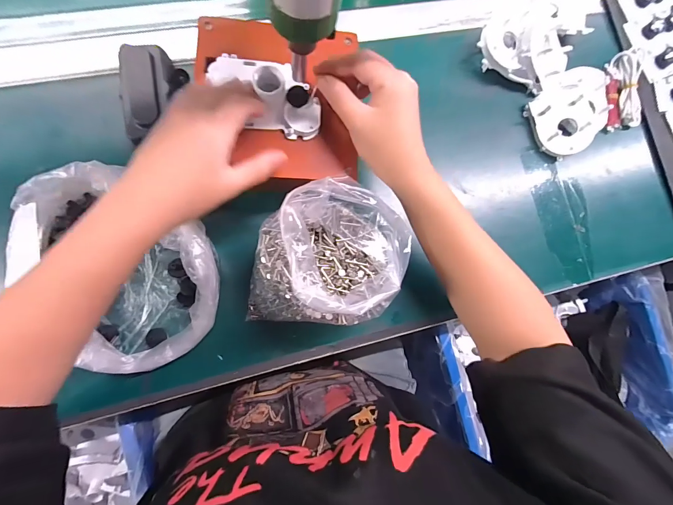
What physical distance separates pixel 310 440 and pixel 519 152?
0.40 metres

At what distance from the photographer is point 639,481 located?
0.20 metres

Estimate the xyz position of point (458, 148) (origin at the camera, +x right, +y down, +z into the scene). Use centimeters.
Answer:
(15.7, -13.4, 42.5)

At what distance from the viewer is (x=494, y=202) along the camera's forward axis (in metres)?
0.40

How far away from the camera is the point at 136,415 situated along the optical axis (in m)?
0.47

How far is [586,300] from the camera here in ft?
2.17

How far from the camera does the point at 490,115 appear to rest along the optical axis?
41.9 cm

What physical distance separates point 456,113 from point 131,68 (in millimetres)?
375

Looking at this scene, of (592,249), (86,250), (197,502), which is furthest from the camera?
(592,249)

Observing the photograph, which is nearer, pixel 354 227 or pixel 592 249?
pixel 354 227

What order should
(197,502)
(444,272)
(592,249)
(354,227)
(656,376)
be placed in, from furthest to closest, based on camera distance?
(656,376) > (592,249) > (444,272) > (354,227) > (197,502)

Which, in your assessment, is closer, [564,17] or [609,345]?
[564,17]

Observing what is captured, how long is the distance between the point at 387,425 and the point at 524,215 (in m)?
0.30

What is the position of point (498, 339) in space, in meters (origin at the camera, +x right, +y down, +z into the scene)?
(0.151, 0.081, 0.306)

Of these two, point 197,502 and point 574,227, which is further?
point 574,227

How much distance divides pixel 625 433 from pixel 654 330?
20.85 inches

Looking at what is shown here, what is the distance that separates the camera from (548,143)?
408 millimetres

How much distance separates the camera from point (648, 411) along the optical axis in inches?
23.16

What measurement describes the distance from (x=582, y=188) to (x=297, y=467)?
448 mm

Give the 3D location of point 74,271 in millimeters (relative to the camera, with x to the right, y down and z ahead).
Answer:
(-171, 13, 214)

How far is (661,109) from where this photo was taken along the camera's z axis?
0.44m

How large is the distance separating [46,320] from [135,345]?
0.390 ft

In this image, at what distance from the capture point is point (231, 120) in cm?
24.2
